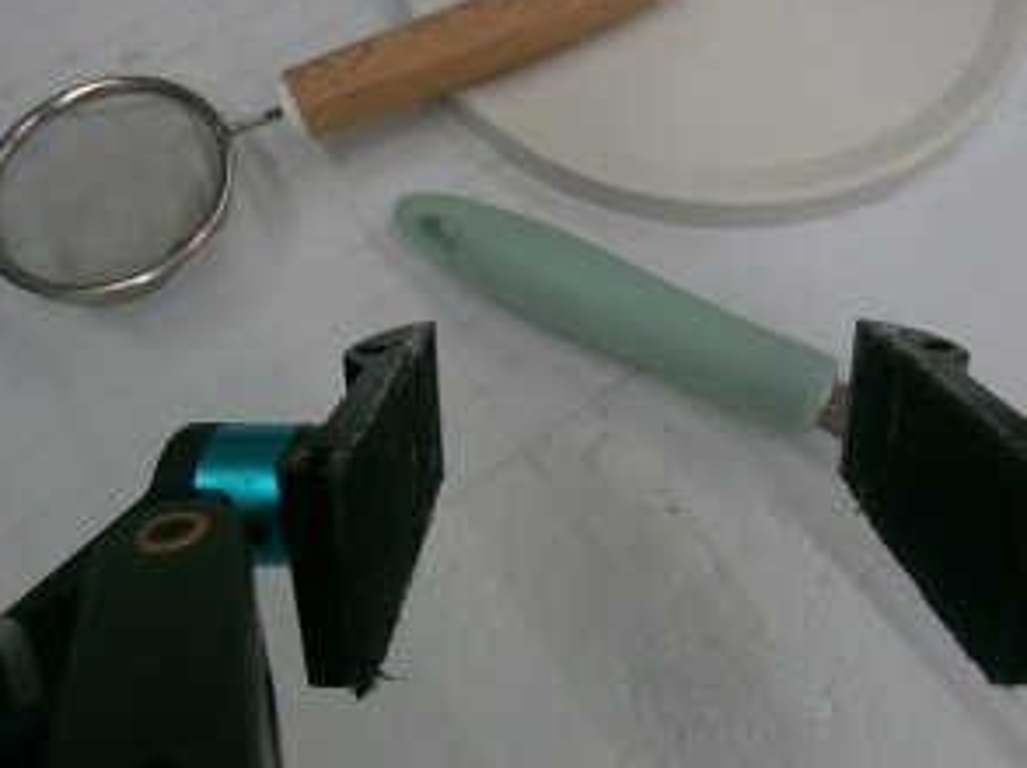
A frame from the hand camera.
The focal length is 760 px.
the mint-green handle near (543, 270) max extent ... 5 inches.
